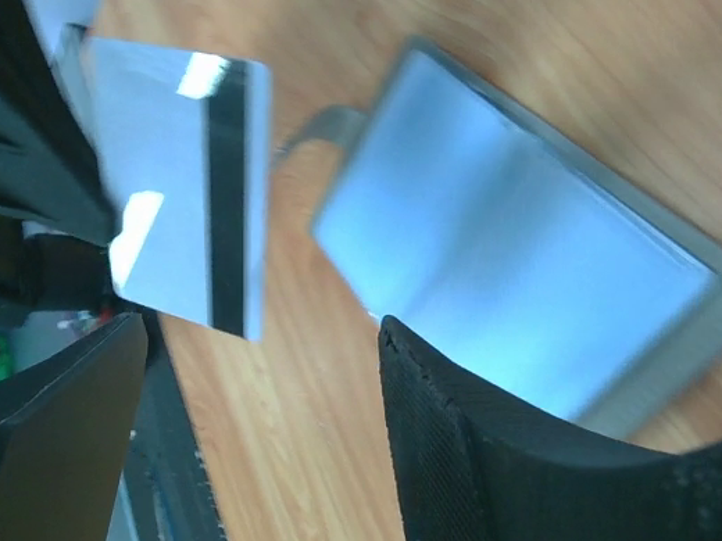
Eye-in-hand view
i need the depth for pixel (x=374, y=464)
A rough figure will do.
About 27 centimetres.
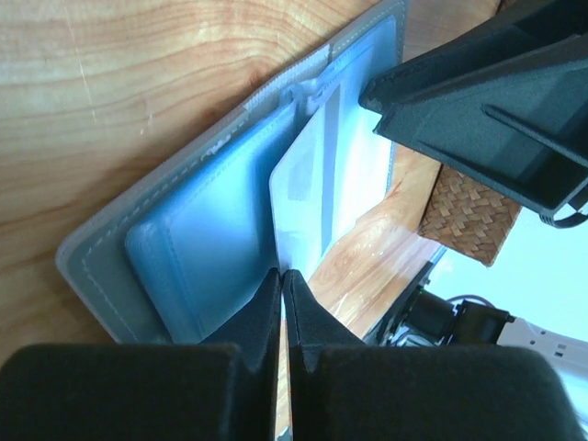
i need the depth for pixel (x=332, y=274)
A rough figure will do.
About 25 centimetres.
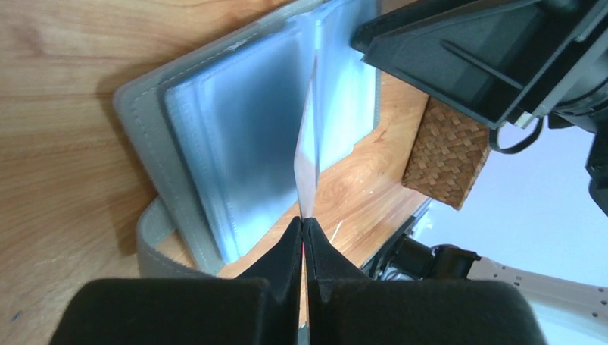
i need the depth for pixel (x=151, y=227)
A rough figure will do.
About 12 centimetres.
